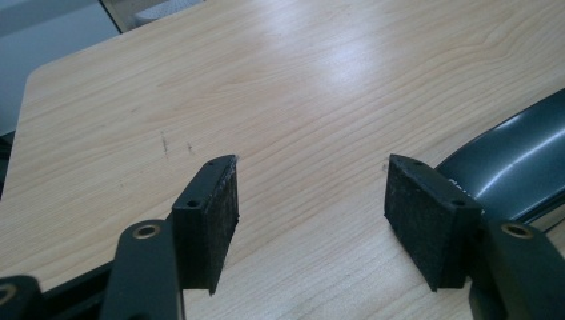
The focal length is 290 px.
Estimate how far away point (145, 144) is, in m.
0.269
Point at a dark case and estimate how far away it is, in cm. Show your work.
Location: (527, 160)
Endpoints: (498, 125), (546, 210)
Size in the image = sqrt((546 - 498)^2 + (210 - 125)^2) = 98 px
True size: about 5.0 cm
Depth = focal length * true size / size in the image = 290 * 5.0 / 98 = 14.8 cm
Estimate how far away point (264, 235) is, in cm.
19.2
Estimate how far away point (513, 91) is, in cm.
22.9
